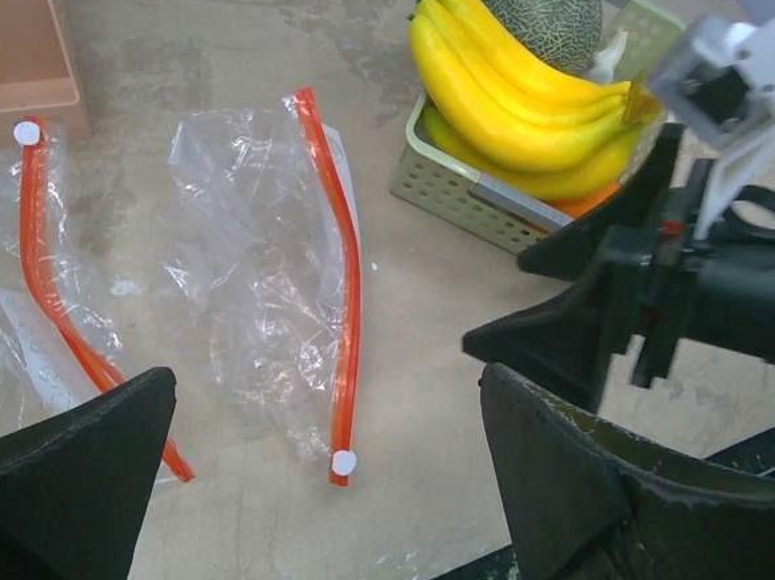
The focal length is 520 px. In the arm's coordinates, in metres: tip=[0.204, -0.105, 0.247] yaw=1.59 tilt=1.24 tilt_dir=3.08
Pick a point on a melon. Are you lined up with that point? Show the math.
Melon: pixel (548, 4)
Spot straight below the gripper: (267, 451)
Gap right in the image ≈ 0.194 m
Gap up in the image ≈ 0.336 m
Image right, in the arm's axes = (cos(yaw), sin(yaw)) = (cos(1.59), sin(1.59)) = (-0.019, 1.000)
Image up, in the arm's axes = (-sin(yaw), cos(yaw)) = (-1.000, -0.019)
Move = gap right × image right + gap up × image up = 0.194 × (-0.019, 1.000) + 0.336 × (-1.000, -0.019) = (-0.340, 0.188) m
New position = tip + move = (0.204, -0.105) + (-0.340, 0.188) = (-0.136, 0.083) m
Length of the move = √((-0.340)² + 0.188²) = 0.389 m
Lined up (within 0.02 m)? 0.389 ≥ 0.02, so no
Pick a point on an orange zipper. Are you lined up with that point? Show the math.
Orange zipper: pixel (38, 271)
Spot straight below the gripper: (267, 451)
Gap right in the image ≈ -0.149 m
Gap up in the image ≈ 0.097 m
Image right, in the arm's axes = (cos(yaw), sin(yaw)) = (cos(1.59), sin(1.59)) = (-0.019, 1.000)
Image up, in the arm's axes = (-sin(yaw), cos(yaw)) = (-1.000, -0.019)
Move = gap right × image right + gap up × image up = -0.149 × (-0.019, 1.000) + 0.097 × (-1.000, -0.019) = (-0.094, -0.151) m
New position = tip + move = (0.204, -0.105) + (-0.094, -0.151) = (0.110, -0.256) m
Length of the move = √((-0.094)² + (-0.151)²) = 0.178 m
Lined up (within 0.02 m)? 0.178 ≥ 0.02, so no
